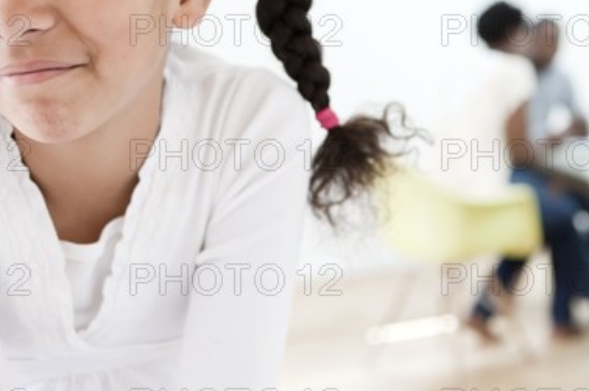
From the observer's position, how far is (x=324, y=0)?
144 inches

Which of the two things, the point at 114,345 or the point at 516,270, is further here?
the point at 516,270

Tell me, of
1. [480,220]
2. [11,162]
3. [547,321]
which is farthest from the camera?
[547,321]

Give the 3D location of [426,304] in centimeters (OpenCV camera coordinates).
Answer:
(49, 41, 370)

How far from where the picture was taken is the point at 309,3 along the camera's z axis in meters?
0.98

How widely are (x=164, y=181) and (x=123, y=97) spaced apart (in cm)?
14

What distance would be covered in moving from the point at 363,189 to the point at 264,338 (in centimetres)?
22

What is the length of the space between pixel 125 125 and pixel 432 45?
125 inches

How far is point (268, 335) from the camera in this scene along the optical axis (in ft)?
3.10

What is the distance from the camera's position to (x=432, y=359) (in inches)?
125

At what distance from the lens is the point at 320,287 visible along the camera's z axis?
3.81m

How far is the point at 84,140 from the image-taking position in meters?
0.91

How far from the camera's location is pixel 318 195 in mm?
1071

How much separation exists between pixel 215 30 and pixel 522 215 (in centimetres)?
117

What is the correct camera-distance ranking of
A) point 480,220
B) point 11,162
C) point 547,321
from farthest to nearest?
point 547,321 > point 480,220 > point 11,162

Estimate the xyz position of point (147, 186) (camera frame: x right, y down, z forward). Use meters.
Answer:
(-0.14, -0.01, 0.95)

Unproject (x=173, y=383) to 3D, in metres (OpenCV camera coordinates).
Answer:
(-0.13, 0.20, 1.03)

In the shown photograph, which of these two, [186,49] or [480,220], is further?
[480,220]

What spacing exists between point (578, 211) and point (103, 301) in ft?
9.48

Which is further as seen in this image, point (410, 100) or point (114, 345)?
point (410, 100)

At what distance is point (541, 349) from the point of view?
3230mm

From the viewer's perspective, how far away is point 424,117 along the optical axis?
3998mm

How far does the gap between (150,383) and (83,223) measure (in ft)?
0.61
